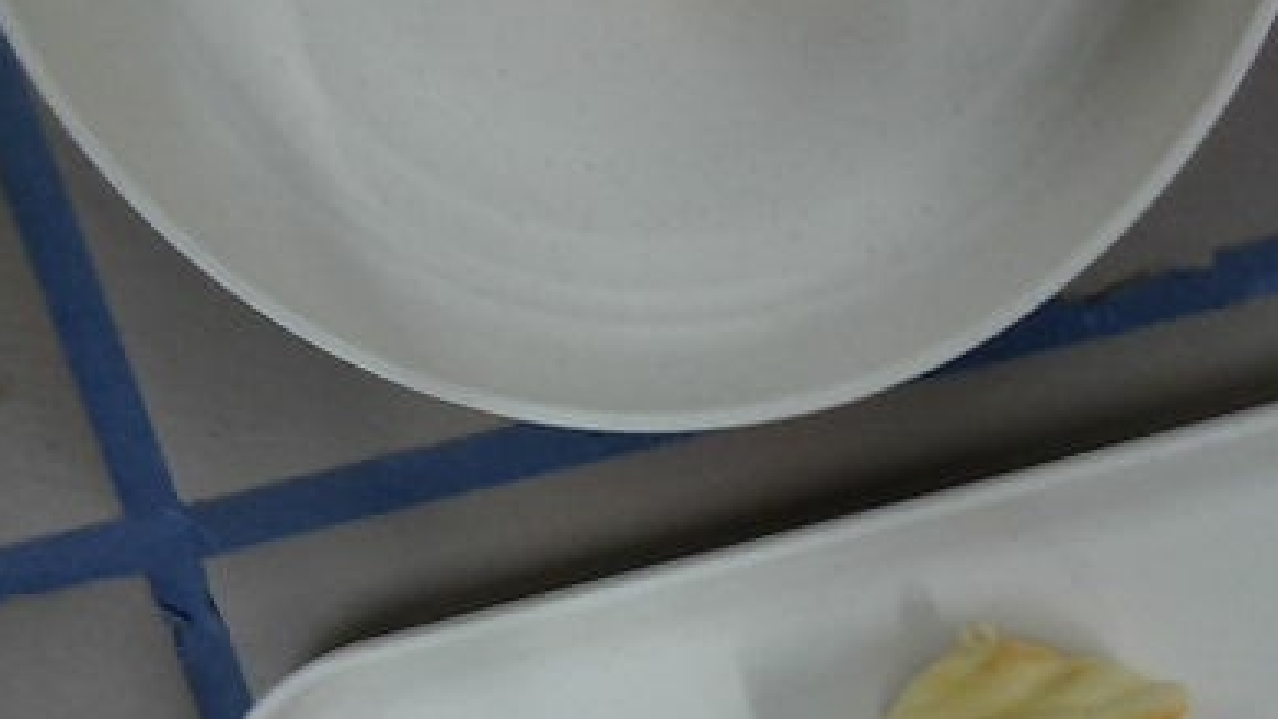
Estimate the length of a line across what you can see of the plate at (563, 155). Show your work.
Real size ≈ 17.4 cm
Opposite edges: (34, 78), (1240, 78)
Apparent size = 1240 − 34 = 1206 px
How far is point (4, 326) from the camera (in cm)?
25.6
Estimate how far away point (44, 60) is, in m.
0.218
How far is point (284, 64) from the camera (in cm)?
24.1
